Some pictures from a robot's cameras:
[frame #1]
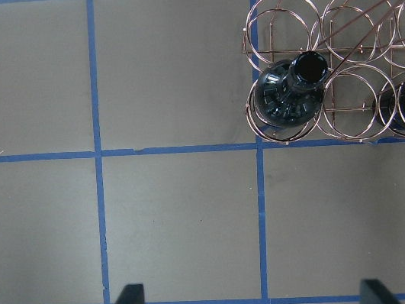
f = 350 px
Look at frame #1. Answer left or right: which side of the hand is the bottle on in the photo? right
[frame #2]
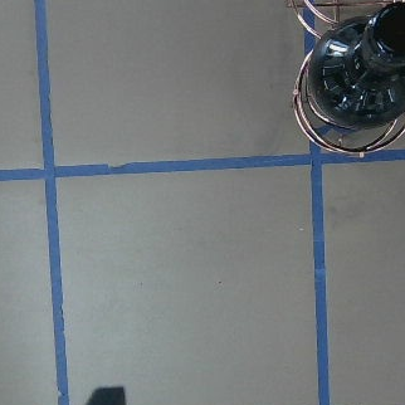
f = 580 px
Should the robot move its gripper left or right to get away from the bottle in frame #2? left
